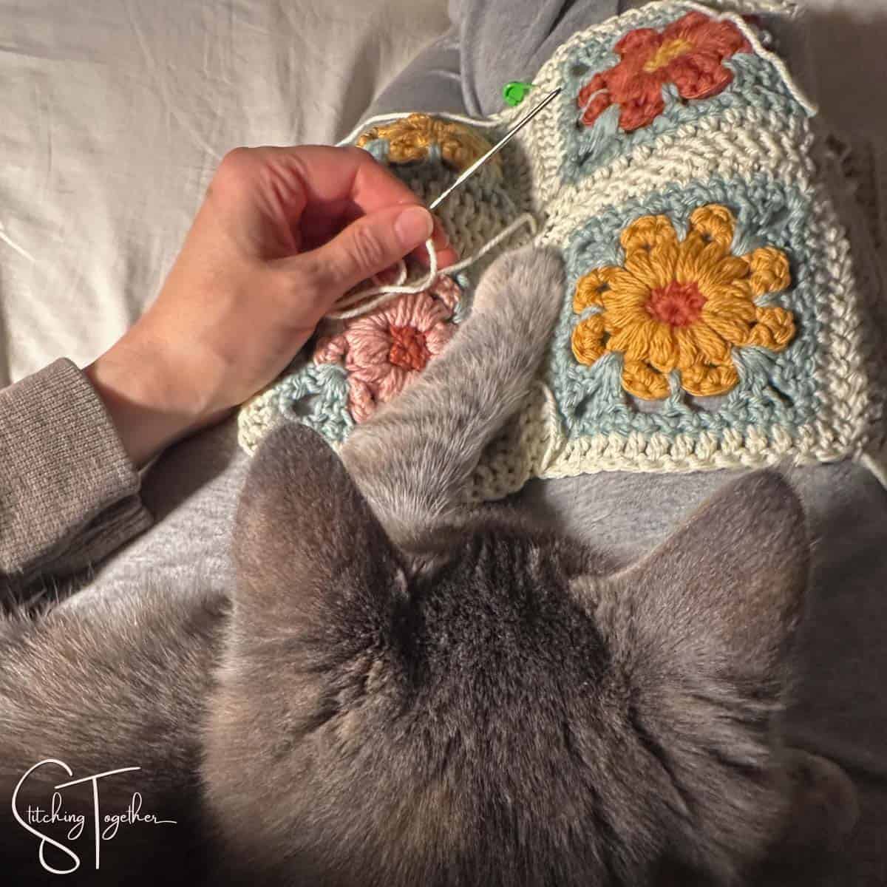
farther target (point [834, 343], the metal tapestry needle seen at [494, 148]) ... the metal tapestry needle seen at [494, 148]
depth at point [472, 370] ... 29 centimeters
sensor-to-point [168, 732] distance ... 26 centimeters
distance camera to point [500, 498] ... 30 centimeters
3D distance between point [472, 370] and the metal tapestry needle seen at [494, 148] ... 6 centimeters
